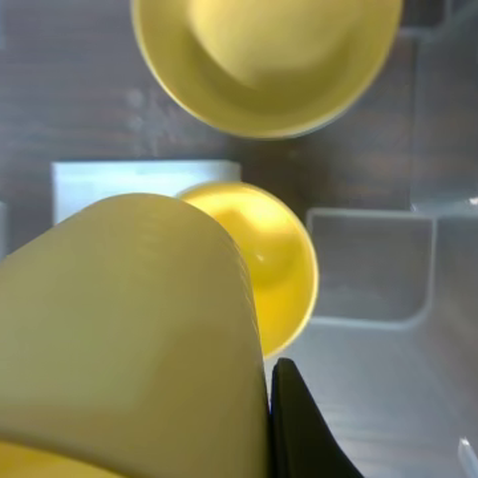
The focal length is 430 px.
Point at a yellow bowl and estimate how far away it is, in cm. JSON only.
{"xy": [275, 105], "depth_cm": 23.4}
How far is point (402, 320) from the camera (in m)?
0.265
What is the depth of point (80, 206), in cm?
27.8
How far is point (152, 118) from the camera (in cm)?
26.8
